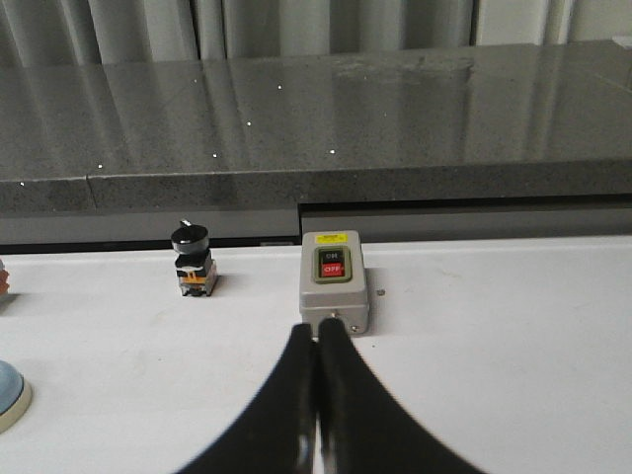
Which is farther out, the spot at (372, 229) or the spot at (226, 442)?
the spot at (372, 229)
Which is farther out, the spot at (175, 375) or the spot at (30, 207)?
the spot at (30, 207)
Which is farther out, the spot at (71, 68) or the spot at (41, 316)?
the spot at (71, 68)
What distance is the spot at (314, 270) from the camera at?
42.7 cm
